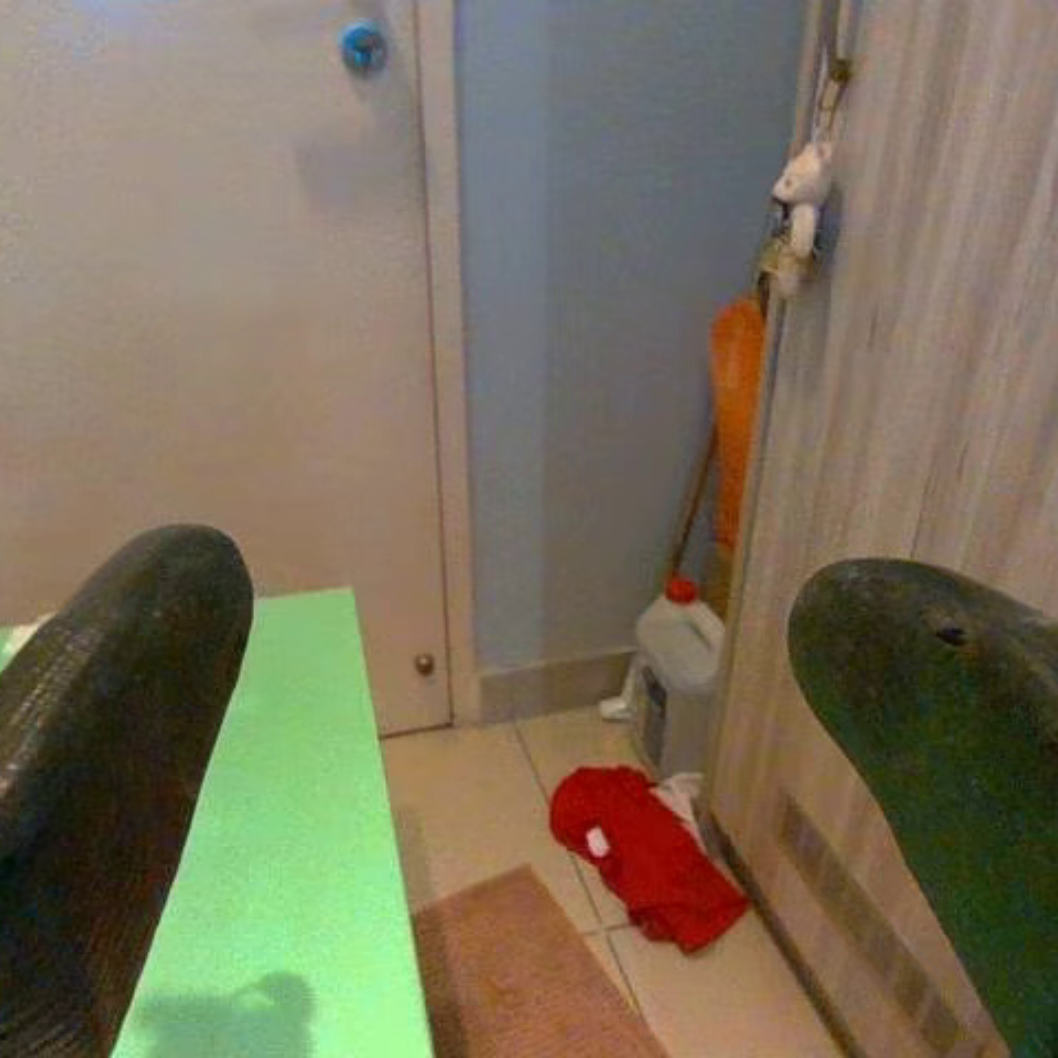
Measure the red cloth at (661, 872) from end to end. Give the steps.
Actual size ≈ 24.1 cm
Endpoints: (572, 775), (718, 934)
Size in pixels = √((718 - 572)² + (934 - 775)²) = 216 px
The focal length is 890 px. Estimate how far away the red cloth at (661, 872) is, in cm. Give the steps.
Depth = focal length × actual size / size in pixels = 890 × 24.1 / 216 = 99.3 cm
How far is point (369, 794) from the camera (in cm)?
47.4
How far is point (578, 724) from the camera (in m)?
1.227
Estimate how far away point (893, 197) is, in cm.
60.9
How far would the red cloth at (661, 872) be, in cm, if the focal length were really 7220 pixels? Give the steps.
Depth = focal length × actual size / size in pixels = 7220 × 24.1 / 216 = 805.6 cm
